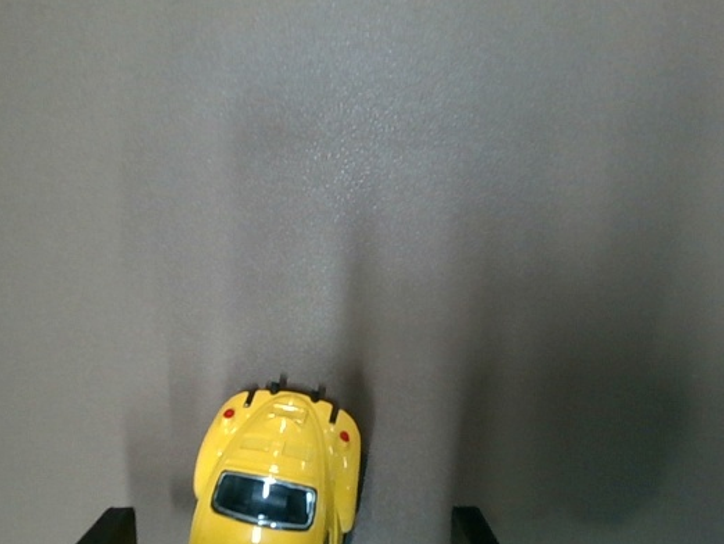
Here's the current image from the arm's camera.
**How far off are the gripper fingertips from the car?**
3.2 cm.

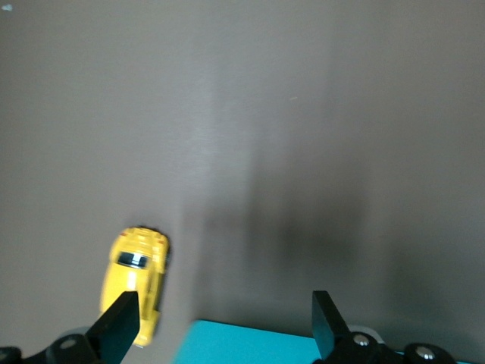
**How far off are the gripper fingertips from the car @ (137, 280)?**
11.7 cm.

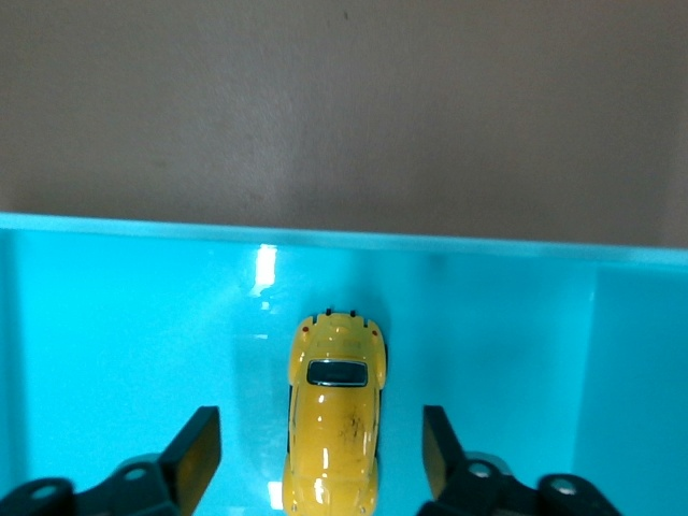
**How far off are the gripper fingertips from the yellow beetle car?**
0.7 cm.

